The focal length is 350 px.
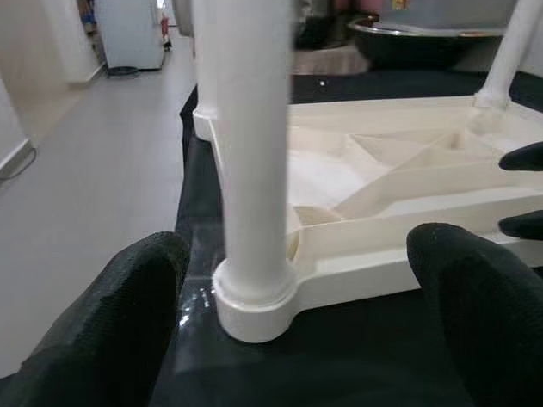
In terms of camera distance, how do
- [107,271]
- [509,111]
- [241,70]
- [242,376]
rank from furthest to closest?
[509,111] → [242,376] → [241,70] → [107,271]

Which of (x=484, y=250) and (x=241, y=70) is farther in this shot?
(x=241, y=70)

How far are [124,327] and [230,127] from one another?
0.133 metres

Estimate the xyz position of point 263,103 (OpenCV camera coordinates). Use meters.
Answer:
(-0.004, -0.050, 0.175)

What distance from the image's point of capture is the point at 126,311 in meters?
0.068

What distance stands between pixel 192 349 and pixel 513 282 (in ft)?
0.763

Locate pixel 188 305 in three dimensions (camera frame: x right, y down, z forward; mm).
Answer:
(-67, 82, 283)

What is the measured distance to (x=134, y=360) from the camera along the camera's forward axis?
6.9cm

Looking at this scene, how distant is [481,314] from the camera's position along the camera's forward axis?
2.78 inches

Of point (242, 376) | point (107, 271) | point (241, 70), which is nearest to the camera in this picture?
point (107, 271)

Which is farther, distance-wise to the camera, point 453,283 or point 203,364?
point 203,364

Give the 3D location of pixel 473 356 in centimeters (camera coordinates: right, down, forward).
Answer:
(4.2, 3.2, 7.3)

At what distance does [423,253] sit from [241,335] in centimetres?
18.5

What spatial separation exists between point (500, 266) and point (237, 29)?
0.145m

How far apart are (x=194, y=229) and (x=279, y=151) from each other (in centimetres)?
19.0

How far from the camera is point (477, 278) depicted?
0.073m

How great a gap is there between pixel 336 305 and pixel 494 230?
0.132 meters

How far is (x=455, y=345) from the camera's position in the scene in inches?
3.07

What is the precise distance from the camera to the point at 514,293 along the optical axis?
0.065 m

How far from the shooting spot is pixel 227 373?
24.0 centimetres

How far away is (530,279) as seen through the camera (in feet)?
0.217

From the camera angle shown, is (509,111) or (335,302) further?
(509,111)

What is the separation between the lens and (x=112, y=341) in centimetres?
6.3
